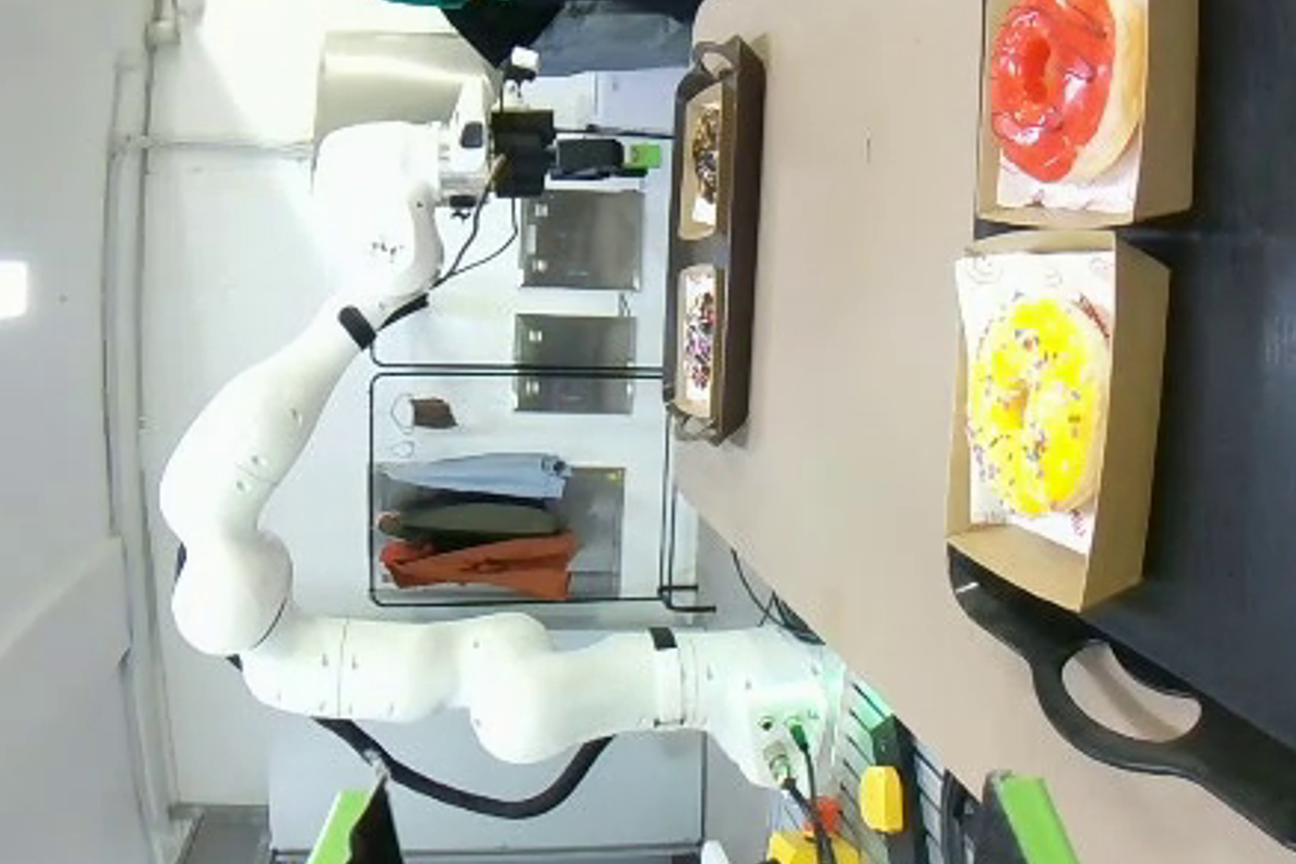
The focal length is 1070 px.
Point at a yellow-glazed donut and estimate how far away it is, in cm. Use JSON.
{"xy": [1037, 365], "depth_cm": 41.8}
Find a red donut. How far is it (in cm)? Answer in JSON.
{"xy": [1051, 66], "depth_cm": 38.7}
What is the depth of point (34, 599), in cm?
303.5
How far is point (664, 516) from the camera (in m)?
4.598
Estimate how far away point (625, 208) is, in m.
4.376
